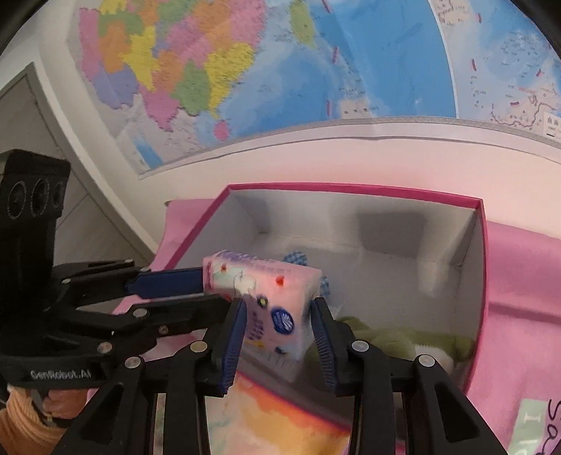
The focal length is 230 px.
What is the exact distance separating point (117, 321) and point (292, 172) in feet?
0.802

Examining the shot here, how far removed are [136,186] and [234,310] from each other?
2.655 feet

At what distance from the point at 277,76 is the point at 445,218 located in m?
0.197

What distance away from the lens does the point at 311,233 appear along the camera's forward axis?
274 millimetres

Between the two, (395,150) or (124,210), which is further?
(124,210)

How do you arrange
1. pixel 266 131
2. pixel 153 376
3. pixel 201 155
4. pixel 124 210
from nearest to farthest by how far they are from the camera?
pixel 153 376
pixel 266 131
pixel 201 155
pixel 124 210

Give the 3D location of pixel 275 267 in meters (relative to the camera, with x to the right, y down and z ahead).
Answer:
(-0.003, 0.021, 0.118)

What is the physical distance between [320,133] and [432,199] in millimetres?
123

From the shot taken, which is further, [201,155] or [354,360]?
[201,155]

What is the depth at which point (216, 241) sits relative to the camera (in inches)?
10.84

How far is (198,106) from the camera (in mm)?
263

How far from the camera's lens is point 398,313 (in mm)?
181

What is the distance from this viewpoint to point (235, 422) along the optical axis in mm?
117

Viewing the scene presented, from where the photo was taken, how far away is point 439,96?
119 mm

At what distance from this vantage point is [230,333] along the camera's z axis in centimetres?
8.2

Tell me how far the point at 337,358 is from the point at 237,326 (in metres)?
0.045

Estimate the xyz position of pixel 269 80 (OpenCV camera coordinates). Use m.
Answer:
(-0.011, -0.147, 0.189)

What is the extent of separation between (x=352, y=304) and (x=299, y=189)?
12.7 centimetres

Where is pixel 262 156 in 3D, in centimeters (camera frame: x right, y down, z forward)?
(-2.3, -9.1, 28.1)

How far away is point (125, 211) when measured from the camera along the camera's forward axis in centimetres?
113.5

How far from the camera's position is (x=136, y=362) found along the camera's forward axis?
5.7cm

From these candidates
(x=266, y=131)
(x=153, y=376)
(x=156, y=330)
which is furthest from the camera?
(x=266, y=131)
